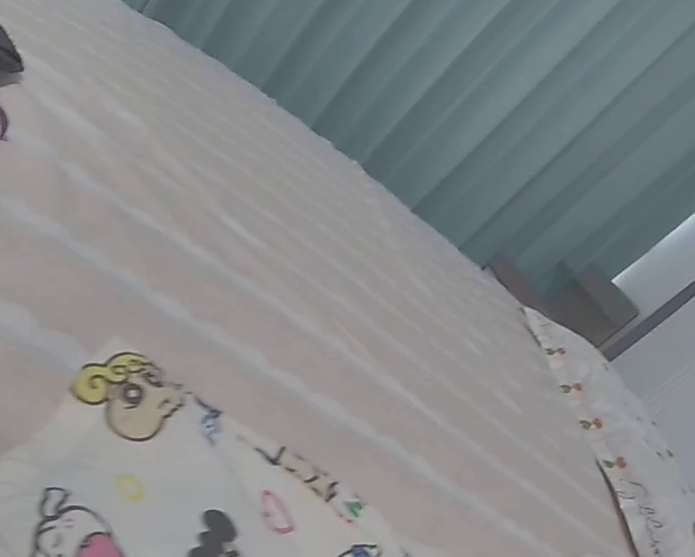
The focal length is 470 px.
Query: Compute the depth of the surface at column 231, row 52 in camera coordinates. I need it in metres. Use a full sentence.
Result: The camera is separated from the surface at column 231, row 52 by 1.280 metres.
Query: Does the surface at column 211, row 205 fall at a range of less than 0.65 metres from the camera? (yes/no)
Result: yes
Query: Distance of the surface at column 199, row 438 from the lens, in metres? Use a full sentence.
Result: From the viewpoint of this photo, the surface at column 199, row 438 is 0.176 metres away.
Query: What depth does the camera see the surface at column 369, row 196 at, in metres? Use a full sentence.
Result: Relative to the camera, the surface at column 369, row 196 sits at a depth of 0.905 metres.
